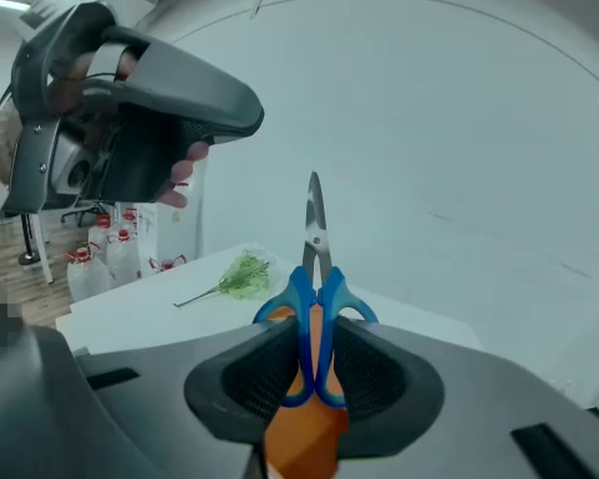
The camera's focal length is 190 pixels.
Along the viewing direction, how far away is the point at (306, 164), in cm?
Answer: I'd estimate 76.1 cm.
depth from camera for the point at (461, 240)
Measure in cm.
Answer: That's 57.0 cm.
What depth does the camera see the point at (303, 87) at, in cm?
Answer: Maybe 69.4 cm.
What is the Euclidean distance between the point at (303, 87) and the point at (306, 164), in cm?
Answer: roughly 37.1 cm
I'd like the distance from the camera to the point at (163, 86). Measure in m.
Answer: 0.061 m, roughly.
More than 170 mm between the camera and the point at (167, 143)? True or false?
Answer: False.
